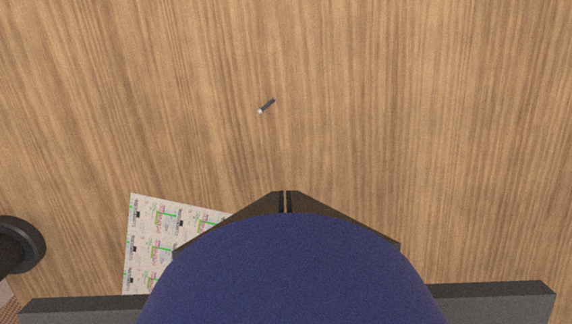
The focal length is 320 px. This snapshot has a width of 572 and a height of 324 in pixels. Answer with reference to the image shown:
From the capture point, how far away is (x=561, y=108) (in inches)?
15.79

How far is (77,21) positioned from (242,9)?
0.608 ft

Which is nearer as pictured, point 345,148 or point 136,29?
point 136,29

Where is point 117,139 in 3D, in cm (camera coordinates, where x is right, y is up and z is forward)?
(-21.6, 2.9, 40.5)

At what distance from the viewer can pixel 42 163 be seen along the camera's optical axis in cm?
41.6

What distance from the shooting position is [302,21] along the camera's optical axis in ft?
1.17

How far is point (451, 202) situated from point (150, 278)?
1.519ft

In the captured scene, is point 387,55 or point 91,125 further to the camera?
point 91,125

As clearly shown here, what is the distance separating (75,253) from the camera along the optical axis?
470 millimetres

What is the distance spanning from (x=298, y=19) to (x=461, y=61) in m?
0.20

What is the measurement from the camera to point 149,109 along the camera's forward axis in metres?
0.39

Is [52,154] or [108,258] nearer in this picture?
[52,154]

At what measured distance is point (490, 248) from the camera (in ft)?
1.58

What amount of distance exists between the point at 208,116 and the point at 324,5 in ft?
0.62

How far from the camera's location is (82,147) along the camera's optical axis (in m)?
0.41

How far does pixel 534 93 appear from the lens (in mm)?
393

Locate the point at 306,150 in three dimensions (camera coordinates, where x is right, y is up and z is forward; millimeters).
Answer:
(27, 16, 416)
